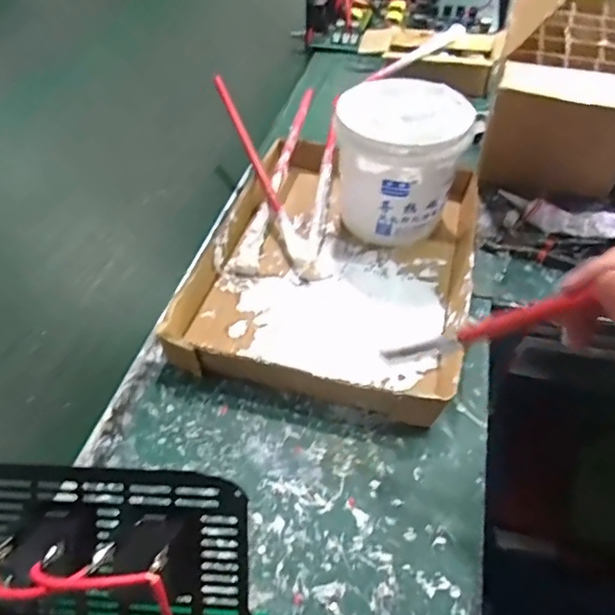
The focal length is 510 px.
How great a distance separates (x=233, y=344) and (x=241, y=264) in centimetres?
9.0

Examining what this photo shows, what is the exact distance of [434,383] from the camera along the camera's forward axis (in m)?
0.40

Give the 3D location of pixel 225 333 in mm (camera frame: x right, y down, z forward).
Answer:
(-71, 22, 447)

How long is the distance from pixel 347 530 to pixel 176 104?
193.7 centimetres

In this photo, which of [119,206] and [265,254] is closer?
[265,254]

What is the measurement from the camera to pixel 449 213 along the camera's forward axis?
1.871 ft

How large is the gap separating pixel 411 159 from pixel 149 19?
1.70 meters

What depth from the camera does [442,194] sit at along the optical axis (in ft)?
1.58

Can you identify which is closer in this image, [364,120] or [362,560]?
[362,560]

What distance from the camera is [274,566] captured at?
324 millimetres

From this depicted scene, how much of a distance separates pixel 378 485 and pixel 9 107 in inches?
71.07

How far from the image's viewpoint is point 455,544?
33.0 cm

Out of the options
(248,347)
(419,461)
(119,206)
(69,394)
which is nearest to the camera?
(419,461)

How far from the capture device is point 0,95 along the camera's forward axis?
1.62 metres

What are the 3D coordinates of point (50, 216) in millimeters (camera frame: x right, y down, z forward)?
(-898, -318, 1795)

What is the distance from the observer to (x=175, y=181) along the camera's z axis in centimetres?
206.0

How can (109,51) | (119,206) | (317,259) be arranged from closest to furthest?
(317,259) → (109,51) → (119,206)

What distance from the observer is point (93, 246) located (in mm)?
1872

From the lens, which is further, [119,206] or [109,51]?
[119,206]

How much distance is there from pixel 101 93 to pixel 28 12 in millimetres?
305

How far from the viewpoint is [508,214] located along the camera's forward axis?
53.3cm

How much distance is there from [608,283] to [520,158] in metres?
0.34

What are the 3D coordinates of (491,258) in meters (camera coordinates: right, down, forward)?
(0.182, -0.048, 0.508)
